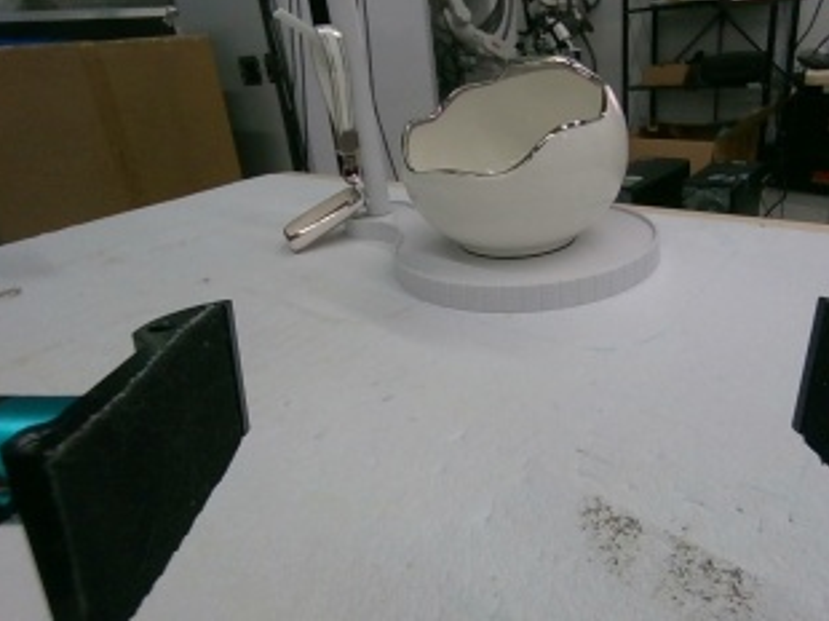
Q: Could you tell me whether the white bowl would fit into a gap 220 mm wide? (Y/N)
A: Y.
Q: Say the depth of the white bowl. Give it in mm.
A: 298 mm.
